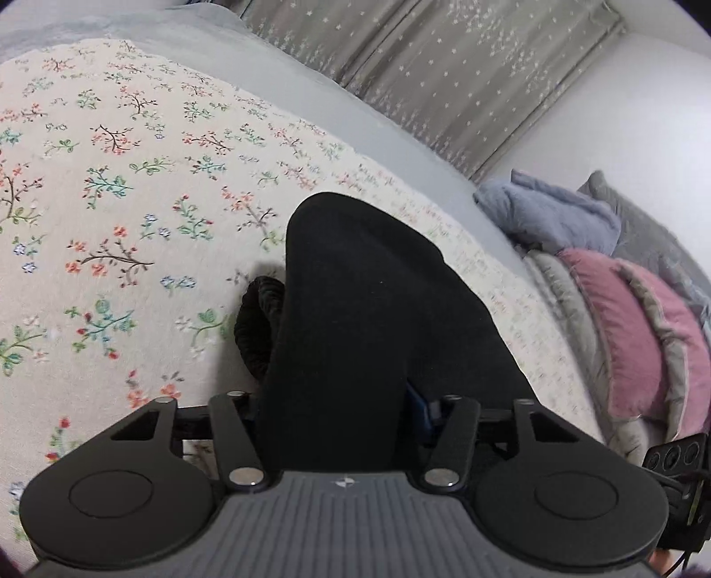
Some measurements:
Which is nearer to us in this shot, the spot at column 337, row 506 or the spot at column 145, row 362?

the spot at column 337, row 506

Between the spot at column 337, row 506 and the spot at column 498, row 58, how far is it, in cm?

248.6 cm

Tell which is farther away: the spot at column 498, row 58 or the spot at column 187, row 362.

the spot at column 498, row 58

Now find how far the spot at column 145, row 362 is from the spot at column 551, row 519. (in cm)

17.0 cm

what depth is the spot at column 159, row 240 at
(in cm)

19.0 cm

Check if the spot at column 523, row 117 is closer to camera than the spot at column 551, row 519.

no

